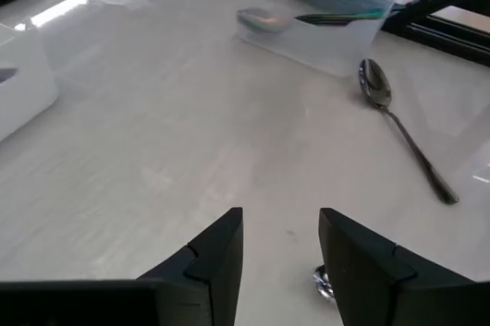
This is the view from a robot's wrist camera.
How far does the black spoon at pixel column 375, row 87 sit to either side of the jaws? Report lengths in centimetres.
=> right by 14.2
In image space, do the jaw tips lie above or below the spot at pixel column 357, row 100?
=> below
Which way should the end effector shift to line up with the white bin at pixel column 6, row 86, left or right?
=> left
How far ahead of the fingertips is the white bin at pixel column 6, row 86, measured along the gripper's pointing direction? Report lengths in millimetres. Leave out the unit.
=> 178
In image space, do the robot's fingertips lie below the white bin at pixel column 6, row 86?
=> yes
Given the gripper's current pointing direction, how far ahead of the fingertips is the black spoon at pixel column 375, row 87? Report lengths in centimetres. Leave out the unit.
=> 29.4
